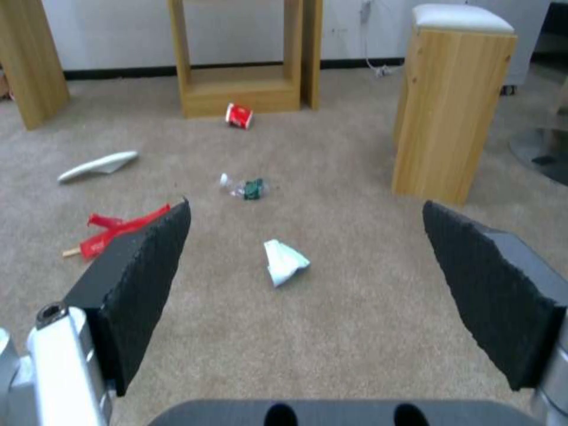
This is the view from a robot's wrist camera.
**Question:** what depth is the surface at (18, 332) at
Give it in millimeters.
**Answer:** 605

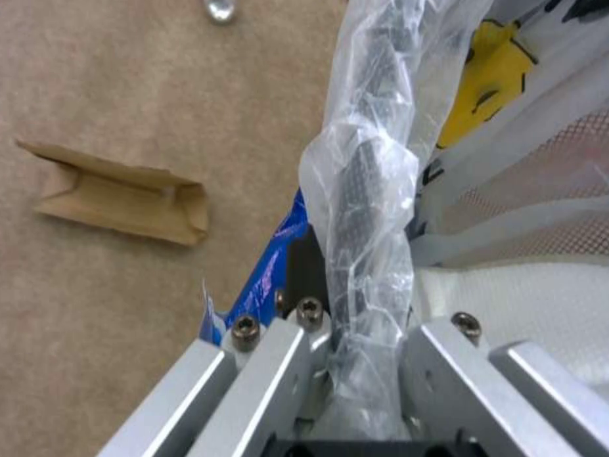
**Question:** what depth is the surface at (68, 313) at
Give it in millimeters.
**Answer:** 365

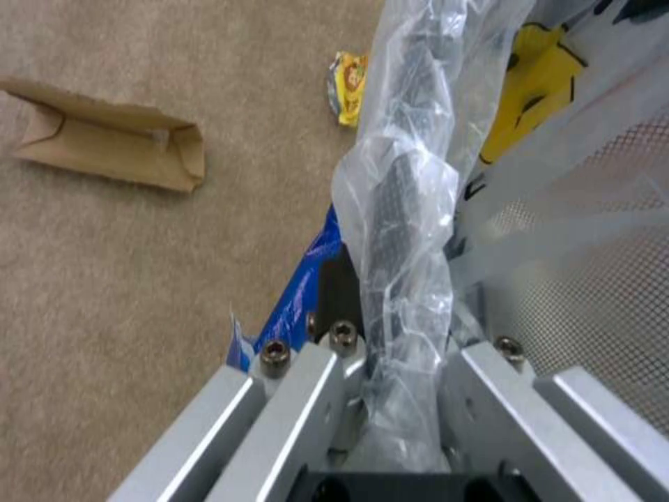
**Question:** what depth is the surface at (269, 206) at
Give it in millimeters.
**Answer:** 439

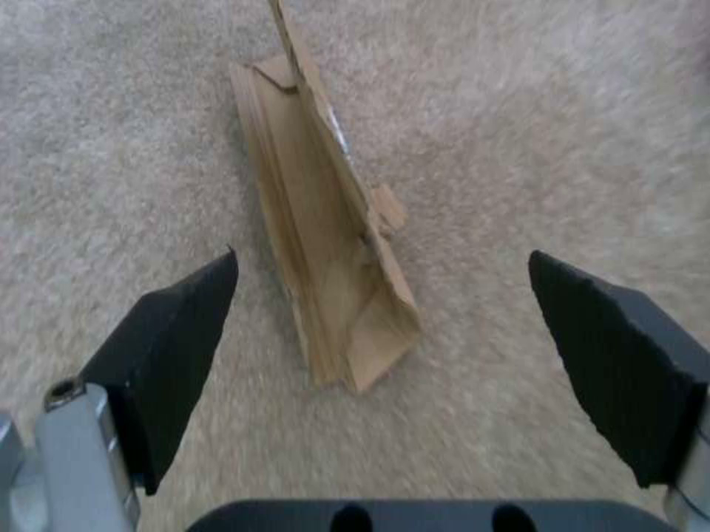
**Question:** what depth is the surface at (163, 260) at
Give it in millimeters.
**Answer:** 231

